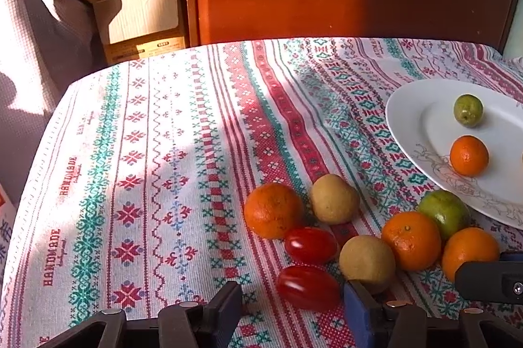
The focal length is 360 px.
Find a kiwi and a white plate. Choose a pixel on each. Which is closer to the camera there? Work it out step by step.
Kiwi: at (367, 263), depth ≈ 16.4 cm
White plate: at (431, 98), depth ≈ 30.5 cm
Comparison: 16.4 < 30.5
Answer: kiwi
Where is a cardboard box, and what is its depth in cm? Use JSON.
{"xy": [142, 18], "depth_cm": 41.8}
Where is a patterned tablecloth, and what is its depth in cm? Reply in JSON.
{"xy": [142, 170], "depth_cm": 22.8}
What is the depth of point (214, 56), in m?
0.33
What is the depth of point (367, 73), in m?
0.34
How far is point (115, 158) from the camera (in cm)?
23.6
